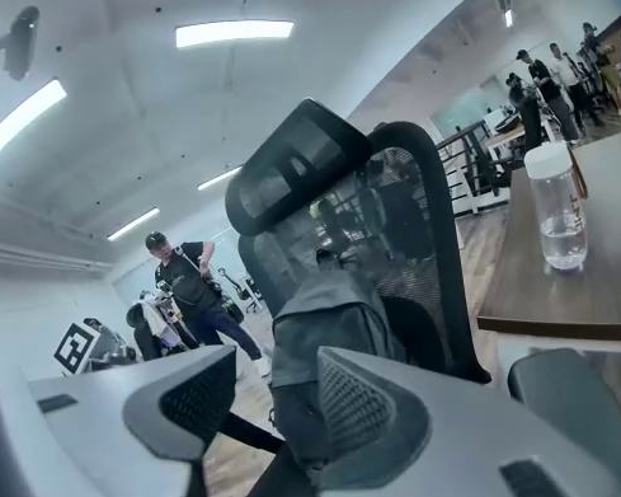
Camera distance of pixel (173, 186)? Answer: 3.77 metres
What's the depth of the bag at (328, 319) in this frame? Answer: 0.27 metres
Ranking pixel (206, 137) and pixel (254, 223) by distance from the camera, which comes out farther? Answer: pixel (206, 137)
